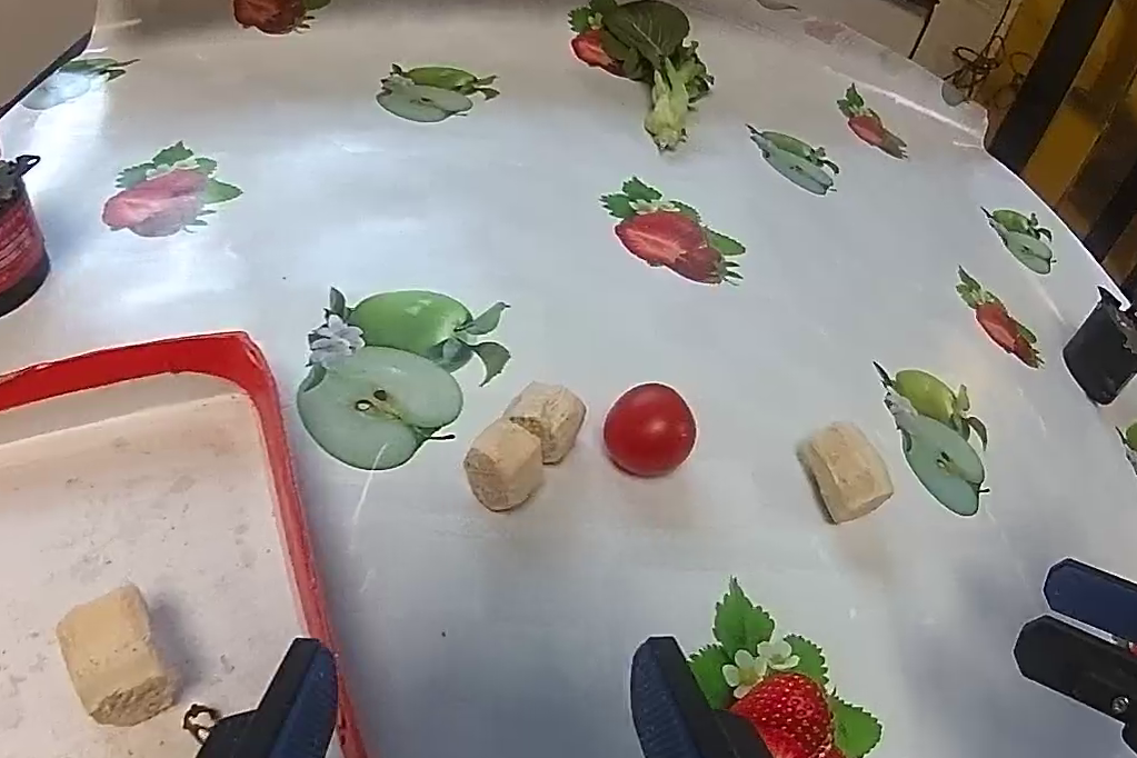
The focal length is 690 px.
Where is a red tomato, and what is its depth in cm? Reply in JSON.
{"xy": [648, 428], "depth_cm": 23.2}
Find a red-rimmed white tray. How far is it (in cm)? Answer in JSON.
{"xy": [285, 461], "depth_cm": 20.0}
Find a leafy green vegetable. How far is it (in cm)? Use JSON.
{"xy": [657, 52], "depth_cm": 43.0}
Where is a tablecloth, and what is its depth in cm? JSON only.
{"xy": [496, 217], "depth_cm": 32.8}
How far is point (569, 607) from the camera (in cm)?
21.7
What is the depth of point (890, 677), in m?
0.215
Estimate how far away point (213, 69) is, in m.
0.399
